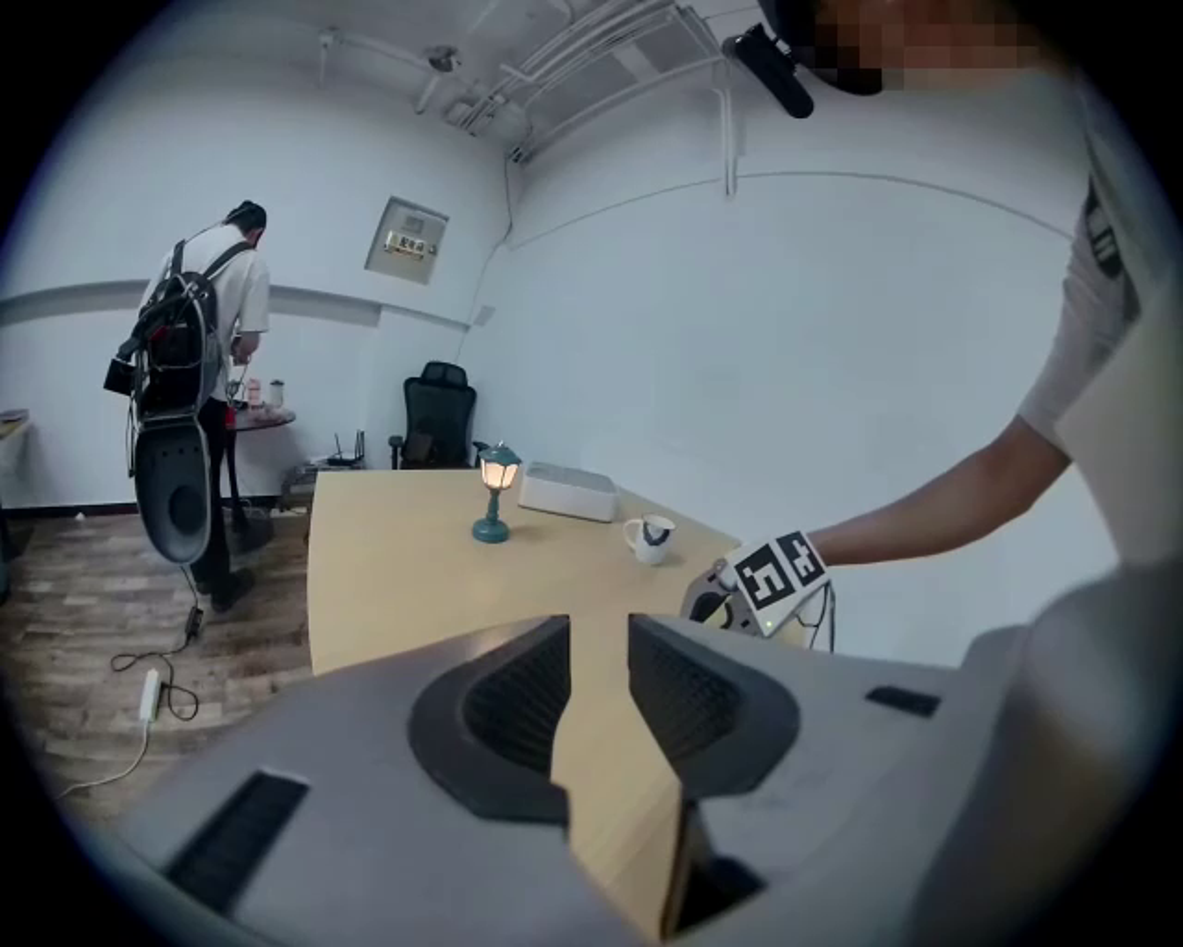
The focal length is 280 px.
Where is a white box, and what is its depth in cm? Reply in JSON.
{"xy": [568, 491], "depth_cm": 71.0}
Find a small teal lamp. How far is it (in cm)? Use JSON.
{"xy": [500, 461], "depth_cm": 48.2}
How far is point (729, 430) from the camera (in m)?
0.868
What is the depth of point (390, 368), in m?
1.659
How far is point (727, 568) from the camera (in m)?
0.278
